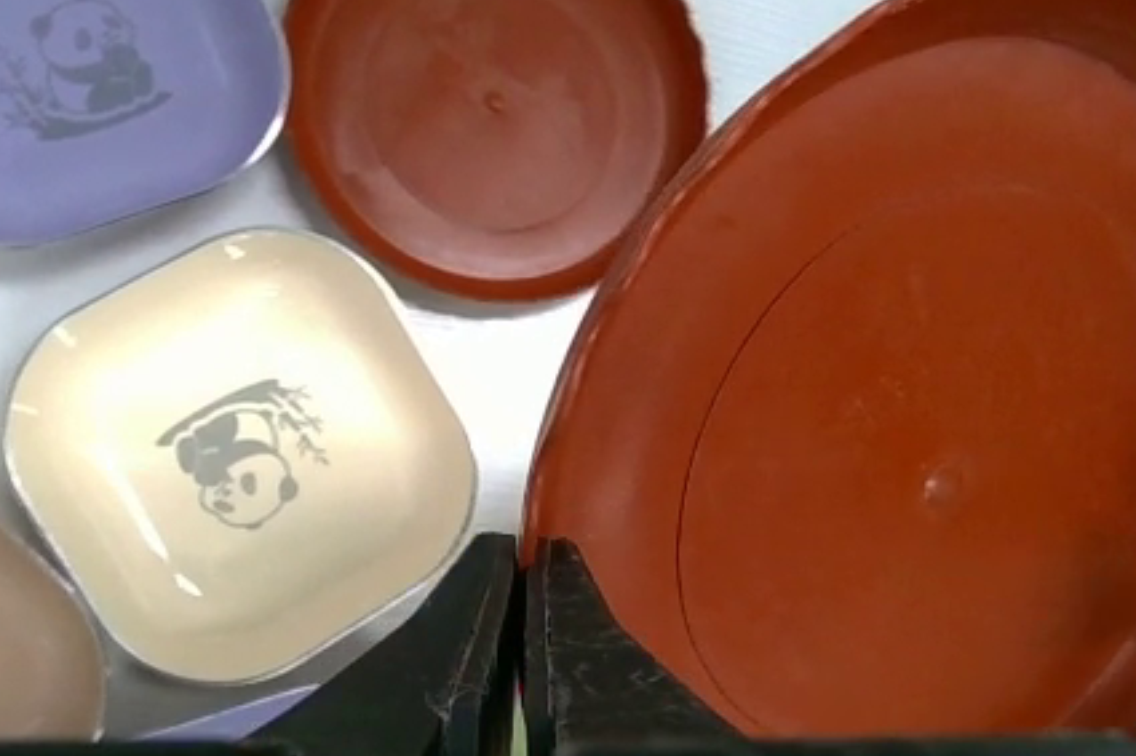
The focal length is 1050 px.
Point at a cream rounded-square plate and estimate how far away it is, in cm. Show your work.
Pixel: (239, 452)
Edges: (59, 557), (421, 361)
Size in pixels = sqrt((421 - 59)^2 + (557 - 361)^2) = 412 px
Physical size ≈ 14.2 cm
Depth = focal length * physical size / size in pixels = 1050 * 14.2 / 412 = 36.2 cm
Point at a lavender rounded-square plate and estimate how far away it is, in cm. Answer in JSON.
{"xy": [49, 33], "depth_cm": 38.3}
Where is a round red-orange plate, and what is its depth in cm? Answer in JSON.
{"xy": [1017, 287], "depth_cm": 17.1}
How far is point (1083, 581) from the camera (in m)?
0.189
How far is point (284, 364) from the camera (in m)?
0.398
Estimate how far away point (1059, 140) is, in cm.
16.6
